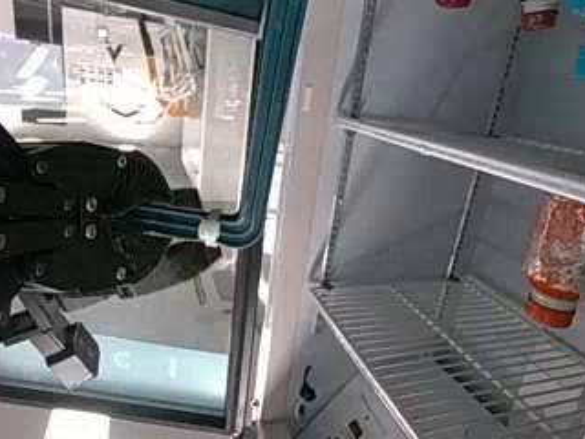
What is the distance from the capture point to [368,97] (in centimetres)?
60.0

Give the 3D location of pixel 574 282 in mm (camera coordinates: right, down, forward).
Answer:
(229, 51, 318)

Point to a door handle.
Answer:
[249, 227]

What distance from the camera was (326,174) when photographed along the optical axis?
62.2 centimetres

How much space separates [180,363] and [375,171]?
57.2 centimetres

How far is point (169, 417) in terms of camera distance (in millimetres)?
834

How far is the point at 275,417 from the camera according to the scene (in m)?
0.769

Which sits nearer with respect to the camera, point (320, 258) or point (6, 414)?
point (320, 258)

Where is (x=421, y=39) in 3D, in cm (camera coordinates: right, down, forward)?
(19.5, -27.3, 59.5)

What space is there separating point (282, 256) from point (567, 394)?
0.454 m

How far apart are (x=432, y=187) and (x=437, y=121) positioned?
115 mm

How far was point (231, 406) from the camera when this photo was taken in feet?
2.616

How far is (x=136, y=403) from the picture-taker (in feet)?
2.804

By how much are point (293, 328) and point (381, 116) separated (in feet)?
1.282

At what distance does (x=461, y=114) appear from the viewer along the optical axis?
66.4 centimetres

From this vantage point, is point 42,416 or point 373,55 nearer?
point 373,55

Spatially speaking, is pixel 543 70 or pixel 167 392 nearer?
pixel 543 70

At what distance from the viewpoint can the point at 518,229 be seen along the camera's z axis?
691mm
